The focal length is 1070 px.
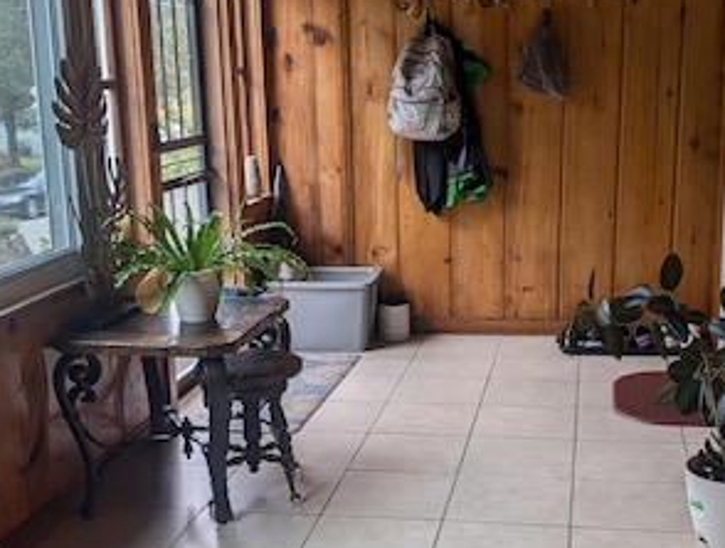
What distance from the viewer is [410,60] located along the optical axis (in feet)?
16.3

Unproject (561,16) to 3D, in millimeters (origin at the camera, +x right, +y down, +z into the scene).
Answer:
(921, -1190, 4955)

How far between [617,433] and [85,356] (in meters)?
1.91

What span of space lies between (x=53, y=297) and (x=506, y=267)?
8.49 feet

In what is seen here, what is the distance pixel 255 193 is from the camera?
519 centimetres

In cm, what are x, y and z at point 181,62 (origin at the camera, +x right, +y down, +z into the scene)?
(-78, -91, 469)

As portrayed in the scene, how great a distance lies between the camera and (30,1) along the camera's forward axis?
129 inches

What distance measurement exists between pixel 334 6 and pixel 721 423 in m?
3.16

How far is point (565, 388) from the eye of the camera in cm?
443

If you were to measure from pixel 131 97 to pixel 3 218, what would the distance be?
0.92 meters

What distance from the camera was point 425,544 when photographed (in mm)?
3047

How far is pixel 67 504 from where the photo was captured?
337 cm

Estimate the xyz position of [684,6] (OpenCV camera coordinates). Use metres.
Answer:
(1.46, -1.21, 4.84)

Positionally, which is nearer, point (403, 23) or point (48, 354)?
point (48, 354)

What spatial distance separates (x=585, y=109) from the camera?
16.5ft

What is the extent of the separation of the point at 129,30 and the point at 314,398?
160cm

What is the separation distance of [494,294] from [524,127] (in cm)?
84

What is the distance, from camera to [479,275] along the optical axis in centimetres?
530

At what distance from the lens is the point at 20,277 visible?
3170mm

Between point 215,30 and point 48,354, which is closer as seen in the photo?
point 48,354
